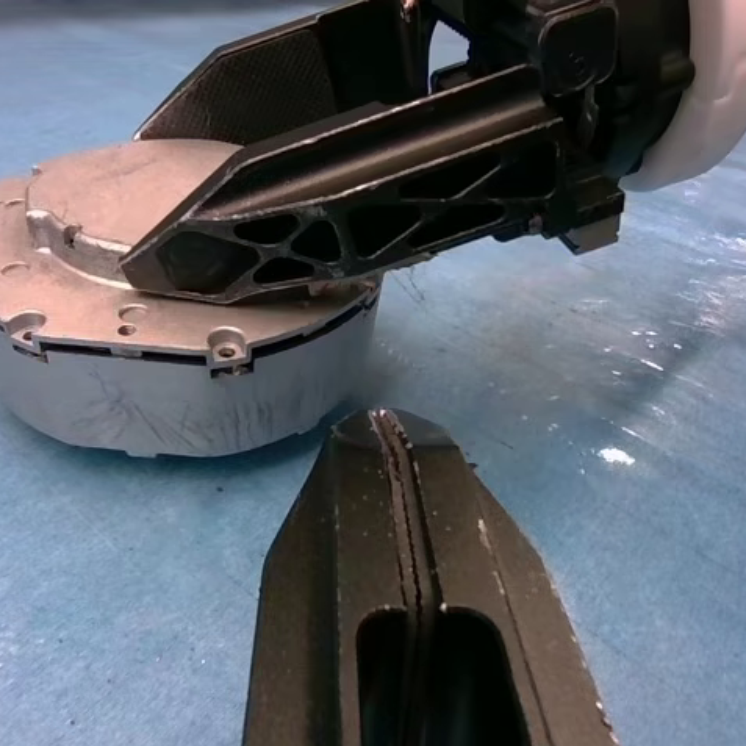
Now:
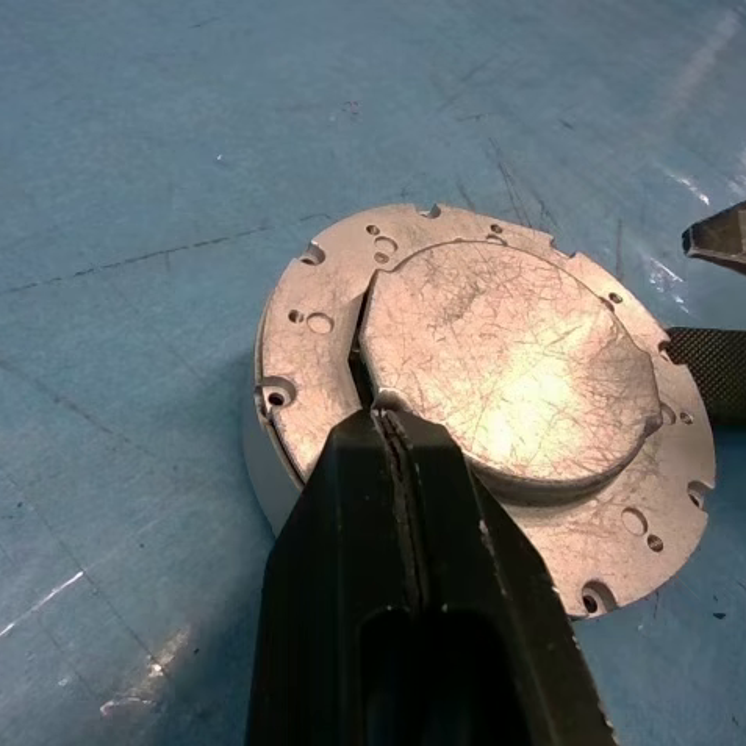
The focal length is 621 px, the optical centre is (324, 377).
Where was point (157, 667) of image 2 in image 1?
out of view
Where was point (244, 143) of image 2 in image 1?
hidden
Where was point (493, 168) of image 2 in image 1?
hidden
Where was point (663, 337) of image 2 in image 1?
hidden
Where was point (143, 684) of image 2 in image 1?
out of view
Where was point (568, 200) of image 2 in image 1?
hidden
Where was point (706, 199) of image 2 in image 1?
hidden
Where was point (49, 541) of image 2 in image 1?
out of view
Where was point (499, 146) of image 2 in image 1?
hidden
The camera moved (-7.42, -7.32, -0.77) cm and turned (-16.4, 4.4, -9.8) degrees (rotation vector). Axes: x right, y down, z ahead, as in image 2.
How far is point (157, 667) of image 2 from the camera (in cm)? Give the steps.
In image 1: out of view, so can't triangulate
Depth by eye ≈ 11.1 cm
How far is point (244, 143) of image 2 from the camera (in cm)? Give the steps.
In image 1: hidden, so can't triangulate
Depth by eye ≈ 20.3 cm
